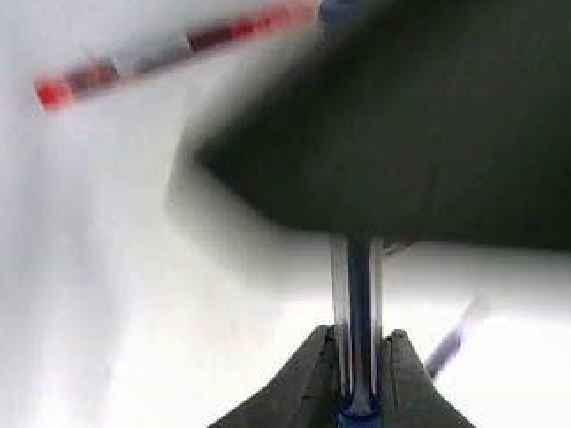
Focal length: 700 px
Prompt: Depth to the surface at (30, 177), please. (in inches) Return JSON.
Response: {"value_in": 11.0}

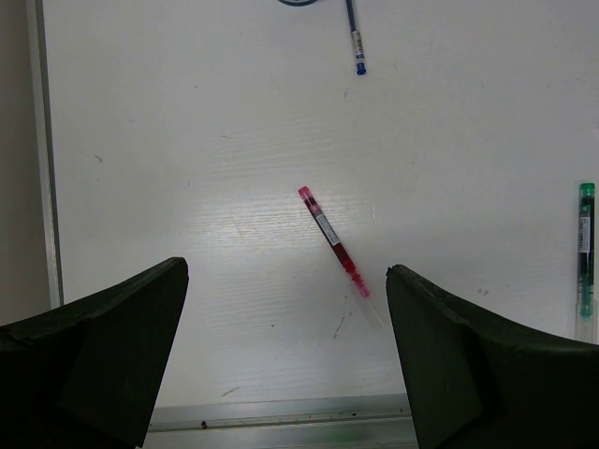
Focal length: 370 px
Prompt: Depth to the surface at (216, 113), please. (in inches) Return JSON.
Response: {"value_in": 13.4}

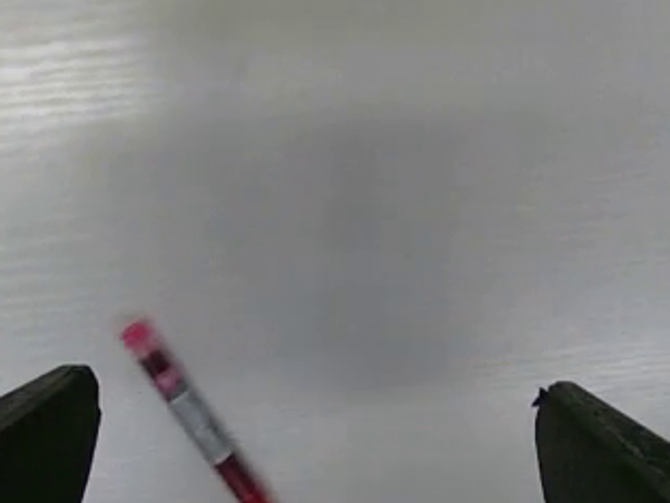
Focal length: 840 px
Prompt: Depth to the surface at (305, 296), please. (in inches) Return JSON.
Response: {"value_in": 11.9}

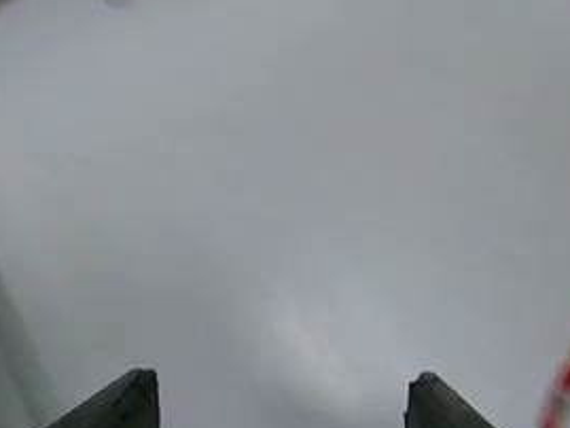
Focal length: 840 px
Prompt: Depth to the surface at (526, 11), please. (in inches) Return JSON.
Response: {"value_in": 26.4}

